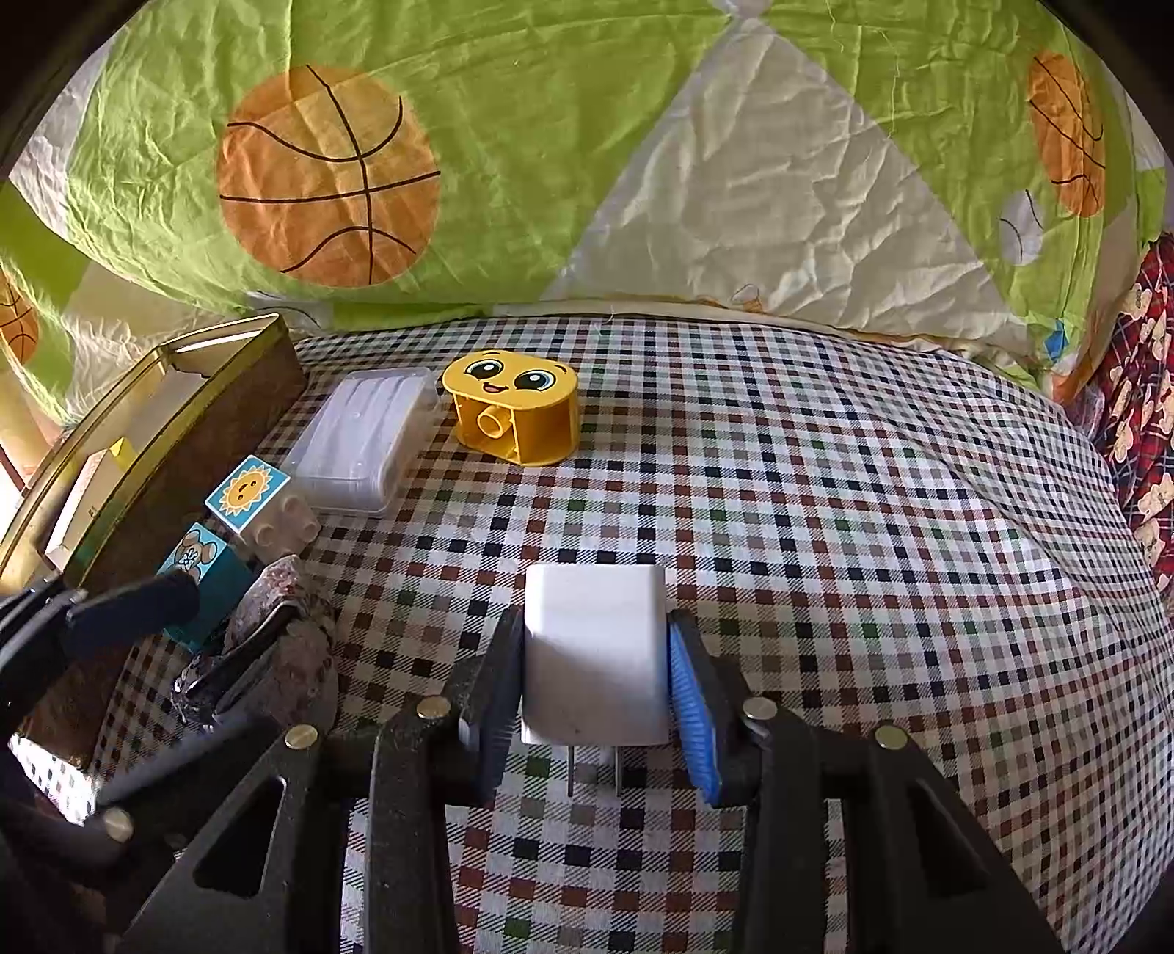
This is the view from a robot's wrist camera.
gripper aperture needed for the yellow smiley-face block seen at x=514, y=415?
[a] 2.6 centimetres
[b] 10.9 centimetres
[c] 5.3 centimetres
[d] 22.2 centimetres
[c] 5.3 centimetres

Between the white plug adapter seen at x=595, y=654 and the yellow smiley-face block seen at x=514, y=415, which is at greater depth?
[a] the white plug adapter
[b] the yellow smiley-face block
[b] the yellow smiley-face block

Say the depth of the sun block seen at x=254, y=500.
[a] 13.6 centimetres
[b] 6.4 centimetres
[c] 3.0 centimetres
[a] 13.6 centimetres

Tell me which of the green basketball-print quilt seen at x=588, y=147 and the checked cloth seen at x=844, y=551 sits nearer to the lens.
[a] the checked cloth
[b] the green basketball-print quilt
[a] the checked cloth

